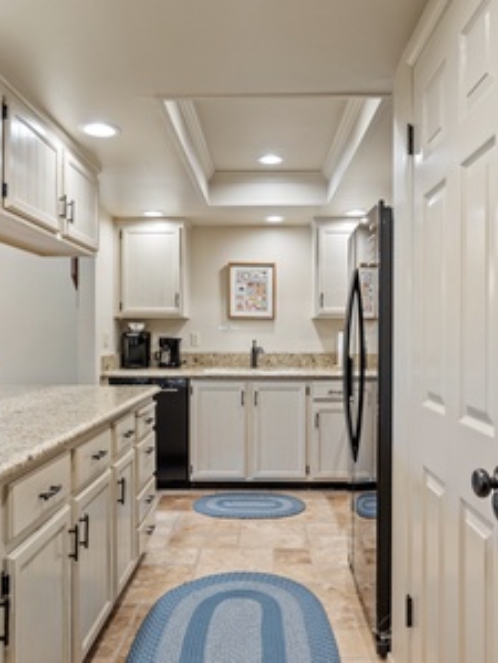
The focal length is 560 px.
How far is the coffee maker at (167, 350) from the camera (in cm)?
474.6
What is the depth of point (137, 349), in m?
4.637
